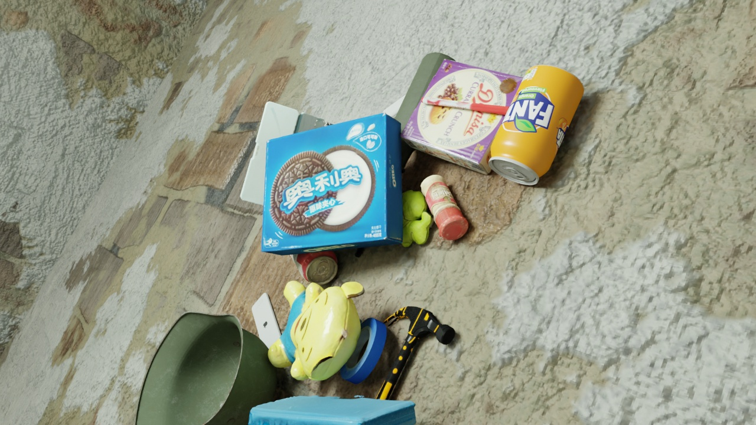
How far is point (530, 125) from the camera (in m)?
0.661
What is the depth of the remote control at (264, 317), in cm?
99.3
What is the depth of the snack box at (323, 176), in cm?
86.0
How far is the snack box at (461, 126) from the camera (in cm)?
80.8
